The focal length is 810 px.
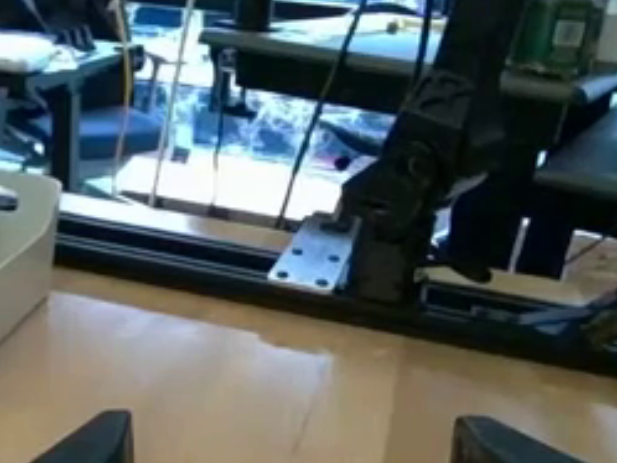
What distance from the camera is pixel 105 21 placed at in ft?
9.514

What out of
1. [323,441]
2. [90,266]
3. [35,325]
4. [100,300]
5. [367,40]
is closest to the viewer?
[323,441]

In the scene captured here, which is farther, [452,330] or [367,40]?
[367,40]

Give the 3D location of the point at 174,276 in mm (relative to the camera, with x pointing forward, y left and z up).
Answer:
(614, 105, -35)

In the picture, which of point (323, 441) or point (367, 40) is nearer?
point (323, 441)

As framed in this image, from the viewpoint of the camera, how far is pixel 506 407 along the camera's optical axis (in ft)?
1.686

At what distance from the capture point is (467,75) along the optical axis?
55.2cm

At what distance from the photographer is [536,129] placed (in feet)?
2.968

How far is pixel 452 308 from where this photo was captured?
24.23 inches

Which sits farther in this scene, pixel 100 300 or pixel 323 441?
pixel 100 300

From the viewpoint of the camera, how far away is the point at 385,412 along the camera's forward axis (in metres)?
0.486

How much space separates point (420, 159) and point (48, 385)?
0.284m

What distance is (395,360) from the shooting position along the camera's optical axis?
1.808 feet

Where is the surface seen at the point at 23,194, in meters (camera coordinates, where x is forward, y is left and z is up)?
(0.583, 0.213, 0.028)

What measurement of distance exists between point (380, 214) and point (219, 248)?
148 millimetres

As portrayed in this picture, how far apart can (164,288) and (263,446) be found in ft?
0.695

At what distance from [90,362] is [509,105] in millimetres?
583

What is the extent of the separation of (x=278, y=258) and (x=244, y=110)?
50.3 centimetres

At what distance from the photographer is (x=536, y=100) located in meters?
0.893

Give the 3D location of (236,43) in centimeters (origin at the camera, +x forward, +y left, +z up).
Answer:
(102.1, 9.3, 23.2)

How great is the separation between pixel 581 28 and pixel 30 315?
653mm

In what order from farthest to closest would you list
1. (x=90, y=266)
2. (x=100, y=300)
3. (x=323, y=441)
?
(x=90, y=266)
(x=100, y=300)
(x=323, y=441)

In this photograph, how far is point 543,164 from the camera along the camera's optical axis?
36.14 inches
